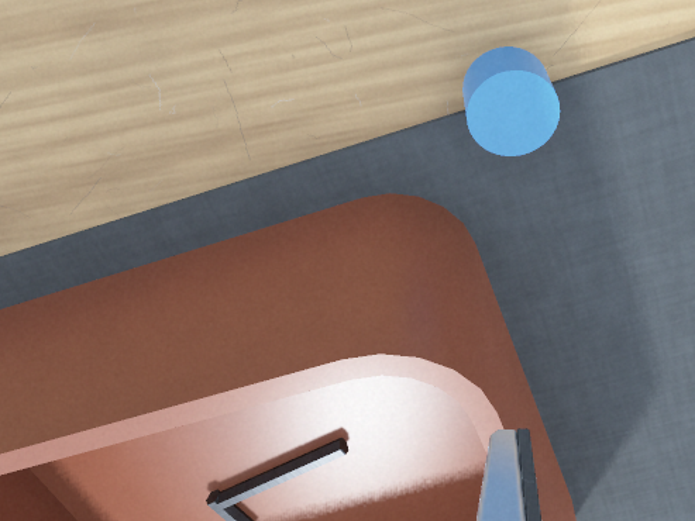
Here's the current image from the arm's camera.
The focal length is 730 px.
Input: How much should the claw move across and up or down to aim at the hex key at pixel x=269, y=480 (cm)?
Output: 11.6 cm left and 19.2 cm down
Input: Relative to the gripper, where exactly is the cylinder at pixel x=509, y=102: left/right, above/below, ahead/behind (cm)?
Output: 1.6 cm left, 0.2 cm up and 13.8 cm forward
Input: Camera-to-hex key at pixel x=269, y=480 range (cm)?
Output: 33.7 cm
